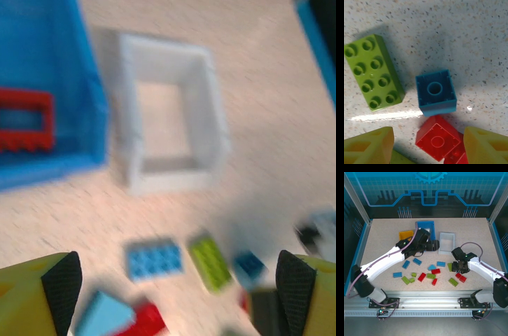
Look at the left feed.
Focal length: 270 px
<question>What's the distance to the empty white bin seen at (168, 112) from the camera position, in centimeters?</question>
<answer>around 39.6 centimeters</answer>
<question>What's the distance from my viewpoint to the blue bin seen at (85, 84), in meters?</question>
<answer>around 0.256 meters</answer>
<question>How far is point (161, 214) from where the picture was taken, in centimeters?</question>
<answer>around 35.3 centimeters</answer>
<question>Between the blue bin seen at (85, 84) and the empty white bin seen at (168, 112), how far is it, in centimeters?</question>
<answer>around 16.1 centimeters</answer>
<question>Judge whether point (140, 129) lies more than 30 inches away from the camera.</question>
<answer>no</answer>
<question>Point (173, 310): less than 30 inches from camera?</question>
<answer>yes</answer>
